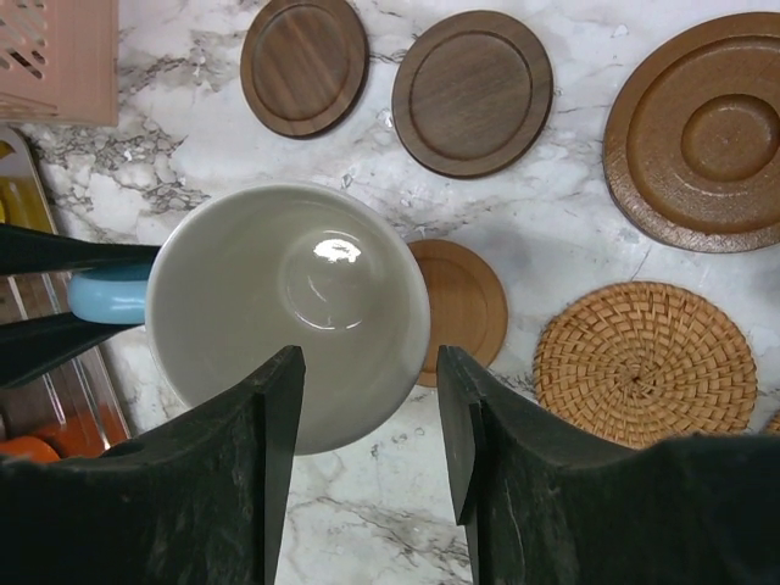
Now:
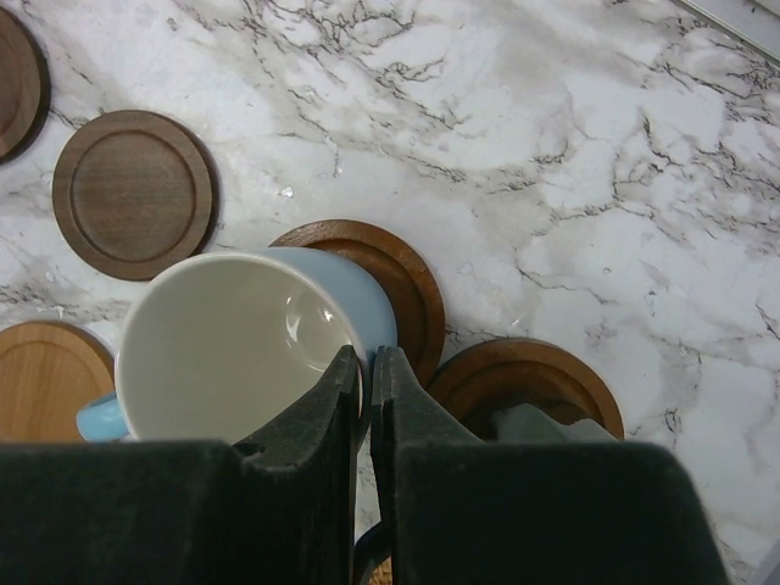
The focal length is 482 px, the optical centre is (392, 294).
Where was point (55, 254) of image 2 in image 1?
[405, 180]
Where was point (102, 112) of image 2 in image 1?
[415, 37]
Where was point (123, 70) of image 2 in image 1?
out of view
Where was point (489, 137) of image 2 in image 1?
out of view
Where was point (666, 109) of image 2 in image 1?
out of view
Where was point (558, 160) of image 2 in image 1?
out of view
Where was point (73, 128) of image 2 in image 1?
[393, 63]
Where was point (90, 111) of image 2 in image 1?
[404, 41]
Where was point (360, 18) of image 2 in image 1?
out of view
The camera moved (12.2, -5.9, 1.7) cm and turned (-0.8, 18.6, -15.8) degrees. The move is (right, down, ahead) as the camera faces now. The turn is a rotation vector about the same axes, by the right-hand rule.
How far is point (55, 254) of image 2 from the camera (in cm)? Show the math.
Same point in image 1: (405, 180)
Lens distortion: small
Without the rotation = (405, 180) rotated by (0.8, -18.6, 15.8) degrees = (280, 155)
Disparity in x = 280 − 55 = 225 px
Pixels from centre = 280 − 392 = -112 px
Depth = (focal length × move right − pixels from centre × move ahead) ÷ disparity = (482 × 12.2 − (-112) × 1.7) ÷ 225 = (5880.4 − (-190.4)) ÷ 225 = 6070.8 ÷ 225 = 27.0 cm
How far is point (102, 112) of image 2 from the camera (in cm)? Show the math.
Same point in image 1: (415, 37)
Lens distortion: small
Without the rotation = (415, 37) rotated by (0.8, -18.6, 15.8) degrees = (330, 19)
Disparity in x = 330 − 102 = 228 px
Pixels from centre = 330 − 392 = -62 px
Depth = (focal length × move right − pixels from centre × move ahead) ÷ disparity = (482 × 12.2 − (-62) × 1.7) ÷ 228 = (5880.4 − (-105.4)) ÷ 228 = 5985.8 ÷ 228 = 26.3 cm
